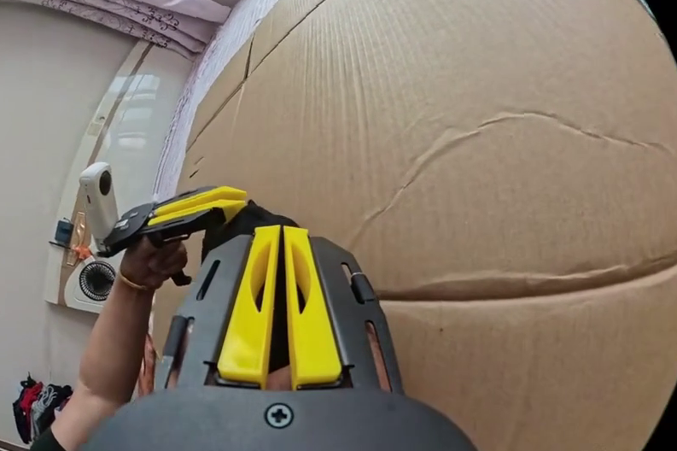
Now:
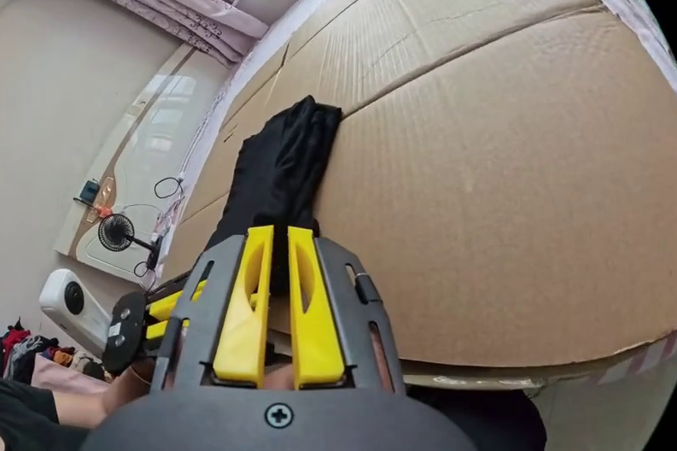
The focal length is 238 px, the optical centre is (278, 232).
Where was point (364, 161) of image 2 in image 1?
hidden
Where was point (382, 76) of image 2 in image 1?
[436, 225]
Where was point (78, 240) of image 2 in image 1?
[63, 286]
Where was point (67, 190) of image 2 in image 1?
[42, 233]
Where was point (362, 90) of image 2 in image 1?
[394, 237]
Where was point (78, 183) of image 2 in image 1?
[51, 224]
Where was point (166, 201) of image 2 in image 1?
hidden
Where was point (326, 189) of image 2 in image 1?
hidden
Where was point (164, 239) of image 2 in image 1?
hidden
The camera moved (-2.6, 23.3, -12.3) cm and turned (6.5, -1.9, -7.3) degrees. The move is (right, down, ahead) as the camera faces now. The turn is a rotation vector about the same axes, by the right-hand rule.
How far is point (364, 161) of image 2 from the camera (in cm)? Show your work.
In image 1: hidden, so can't triangulate
Depth ≈ 24.0 cm
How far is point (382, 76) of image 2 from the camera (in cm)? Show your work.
In image 1: (436, 225)
Lens distortion: too large to triangulate
Depth ≈ 26.2 cm
